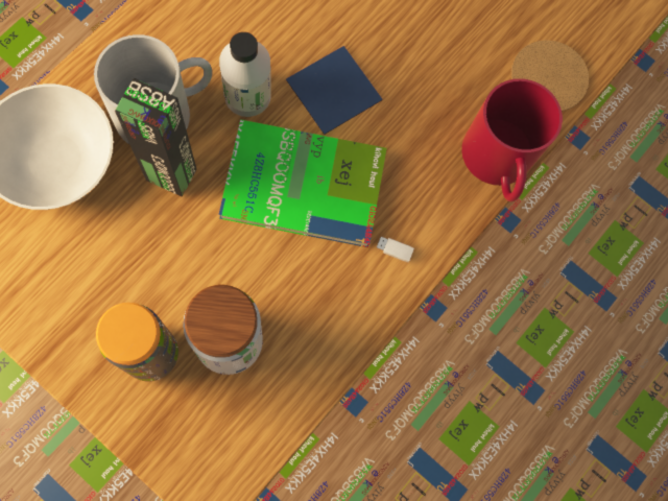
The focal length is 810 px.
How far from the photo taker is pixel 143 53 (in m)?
0.903

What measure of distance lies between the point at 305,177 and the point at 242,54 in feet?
0.531

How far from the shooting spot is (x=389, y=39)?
1.012m

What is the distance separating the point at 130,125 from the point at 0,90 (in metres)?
1.221

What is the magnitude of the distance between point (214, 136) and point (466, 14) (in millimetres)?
356

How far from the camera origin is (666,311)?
180.4 centimetres

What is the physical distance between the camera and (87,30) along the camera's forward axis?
6.177 ft

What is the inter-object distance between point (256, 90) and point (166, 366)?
1.056 feet

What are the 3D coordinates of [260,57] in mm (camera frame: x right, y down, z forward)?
(-80, -210, 881)

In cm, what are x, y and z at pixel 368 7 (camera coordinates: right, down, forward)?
(4.4, -30.6, 102.1)

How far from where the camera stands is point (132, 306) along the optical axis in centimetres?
75.7

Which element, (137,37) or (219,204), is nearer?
(137,37)

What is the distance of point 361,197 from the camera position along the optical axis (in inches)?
36.97

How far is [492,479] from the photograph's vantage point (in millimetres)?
1684

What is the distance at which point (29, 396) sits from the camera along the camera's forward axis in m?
1.662
